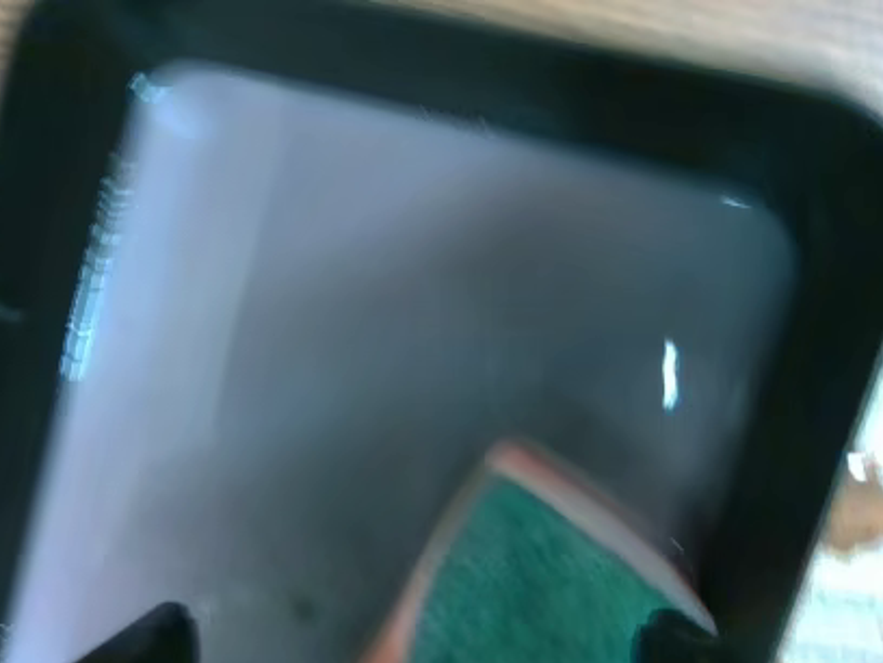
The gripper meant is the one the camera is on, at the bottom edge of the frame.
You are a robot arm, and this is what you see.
from the fingertips, is the black tray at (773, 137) under 20 centimeters away
True or false? true
